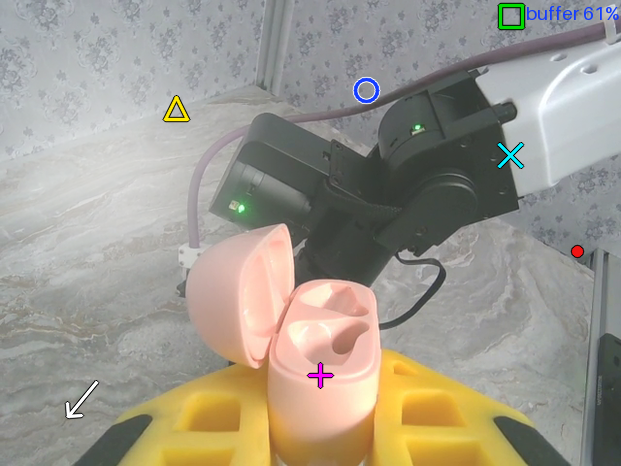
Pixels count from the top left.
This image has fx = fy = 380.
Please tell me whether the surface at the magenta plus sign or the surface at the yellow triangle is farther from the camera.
surface at the yellow triangle
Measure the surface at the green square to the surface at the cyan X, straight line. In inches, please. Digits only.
20.5
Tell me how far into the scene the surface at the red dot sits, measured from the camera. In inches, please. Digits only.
26.5
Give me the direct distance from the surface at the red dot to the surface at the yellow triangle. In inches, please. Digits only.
30.3
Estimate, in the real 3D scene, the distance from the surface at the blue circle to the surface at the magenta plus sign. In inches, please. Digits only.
30.2
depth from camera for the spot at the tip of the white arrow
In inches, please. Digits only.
11.6
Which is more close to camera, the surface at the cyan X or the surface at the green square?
surface at the cyan X
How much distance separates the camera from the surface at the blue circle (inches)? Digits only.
29.8
